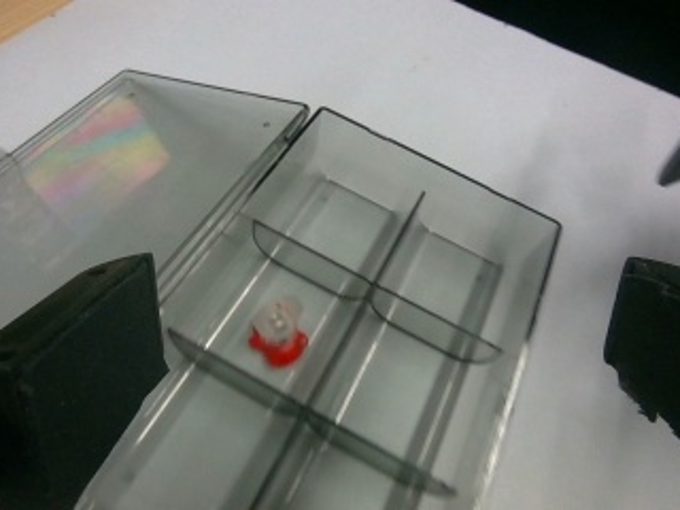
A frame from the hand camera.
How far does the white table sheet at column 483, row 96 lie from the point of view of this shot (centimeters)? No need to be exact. around 31 centimeters
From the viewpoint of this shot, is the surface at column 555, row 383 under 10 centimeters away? nope
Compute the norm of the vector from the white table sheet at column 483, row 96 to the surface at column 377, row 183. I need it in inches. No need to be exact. around 5 inches
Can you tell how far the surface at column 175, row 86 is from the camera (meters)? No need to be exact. around 0.27 meters
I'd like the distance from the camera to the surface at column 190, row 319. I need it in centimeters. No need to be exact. around 19 centimeters
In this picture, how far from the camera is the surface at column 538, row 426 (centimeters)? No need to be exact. around 20 centimeters
